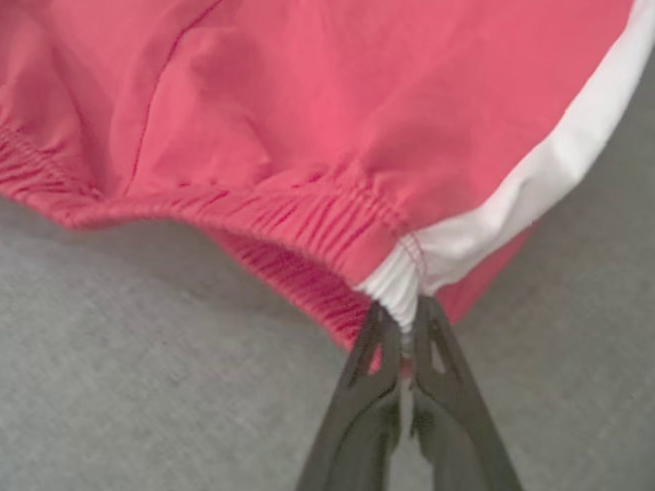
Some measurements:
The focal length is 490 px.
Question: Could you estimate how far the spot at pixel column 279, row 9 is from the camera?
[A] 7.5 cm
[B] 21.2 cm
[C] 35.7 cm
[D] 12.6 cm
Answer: B

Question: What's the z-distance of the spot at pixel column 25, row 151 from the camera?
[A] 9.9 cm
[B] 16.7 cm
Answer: B

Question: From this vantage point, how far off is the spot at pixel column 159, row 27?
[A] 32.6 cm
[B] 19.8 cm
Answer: B

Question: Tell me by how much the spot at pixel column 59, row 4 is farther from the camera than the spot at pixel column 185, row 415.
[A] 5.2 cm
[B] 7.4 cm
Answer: B

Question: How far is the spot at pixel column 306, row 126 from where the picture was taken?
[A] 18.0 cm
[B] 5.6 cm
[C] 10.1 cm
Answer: A

